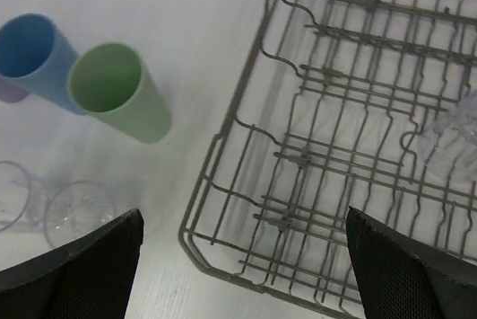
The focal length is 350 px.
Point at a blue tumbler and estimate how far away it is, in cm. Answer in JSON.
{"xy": [31, 56], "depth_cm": 44.8}
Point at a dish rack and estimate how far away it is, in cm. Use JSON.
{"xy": [372, 40], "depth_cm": 47.9}
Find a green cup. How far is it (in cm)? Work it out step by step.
Location: (109, 81)
Edge pixels: (106, 123), (141, 59)
Size in pixels = √((141 - 106)² + (123 - 59)²) = 73 px
Real size ≈ 8.0 cm
Distance from the camera = focal length × real size / size in pixels = 350 × 8.0 / 73 = 38.4 cm
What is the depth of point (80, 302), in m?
0.09
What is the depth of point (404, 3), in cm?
49.0
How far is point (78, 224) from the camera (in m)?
0.46
